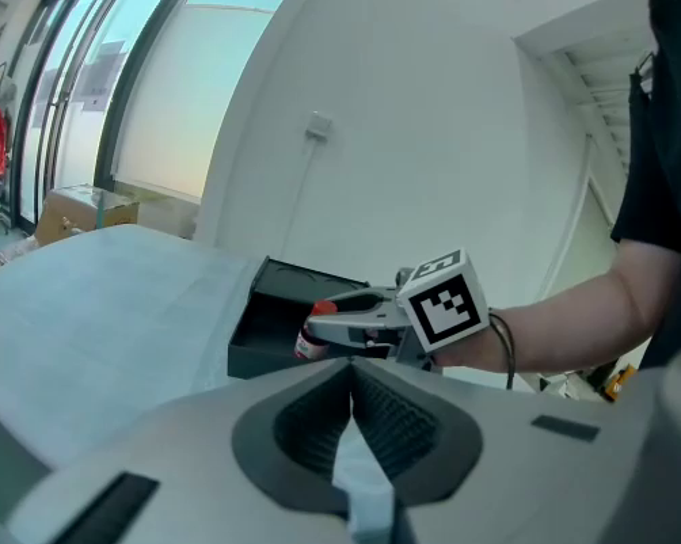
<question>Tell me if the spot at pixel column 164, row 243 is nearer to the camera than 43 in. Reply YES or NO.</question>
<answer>YES</answer>
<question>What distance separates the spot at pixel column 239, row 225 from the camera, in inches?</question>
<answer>31.8 in</answer>
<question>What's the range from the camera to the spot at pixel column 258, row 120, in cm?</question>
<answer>65.9 cm</answer>
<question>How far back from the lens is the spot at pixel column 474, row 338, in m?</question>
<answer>0.193 m</answer>
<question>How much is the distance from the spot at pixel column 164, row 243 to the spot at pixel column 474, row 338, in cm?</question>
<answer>73.1 cm</answer>
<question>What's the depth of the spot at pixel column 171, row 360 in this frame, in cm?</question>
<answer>21.4 cm</answer>
